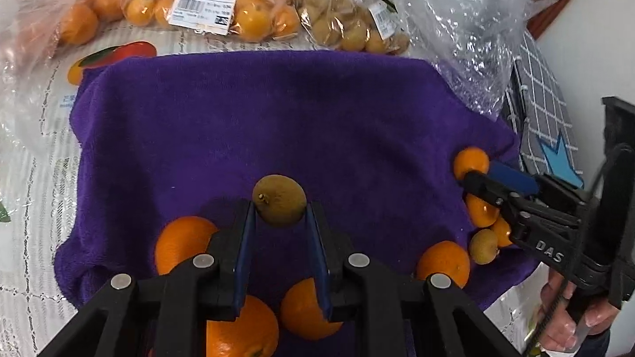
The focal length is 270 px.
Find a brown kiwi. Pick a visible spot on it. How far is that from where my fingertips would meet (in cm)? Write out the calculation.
Where the fingertips would meet: pixel (278, 211), depth ≈ 13.1 cm
Brown kiwi: pixel (277, 195), depth ≈ 11.5 cm
Ahead = object depth − fingertip depth = 11.5 − 13.1 = -1.6 cm
Right of the fingertips ≈ 0.0 cm
Down from the fingertips ≈ -1.1 cm
Total distance = √(ahead² + right² + down²) = √((-1.6)² + 0.0² + (-1.1)²) = 1.9 cm
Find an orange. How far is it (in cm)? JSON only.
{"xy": [301, 315], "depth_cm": 11.0}
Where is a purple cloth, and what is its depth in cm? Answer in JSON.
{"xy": [176, 137], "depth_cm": 16.8}
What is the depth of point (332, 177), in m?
0.18
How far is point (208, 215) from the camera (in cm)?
15.1
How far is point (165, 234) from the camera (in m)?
0.11
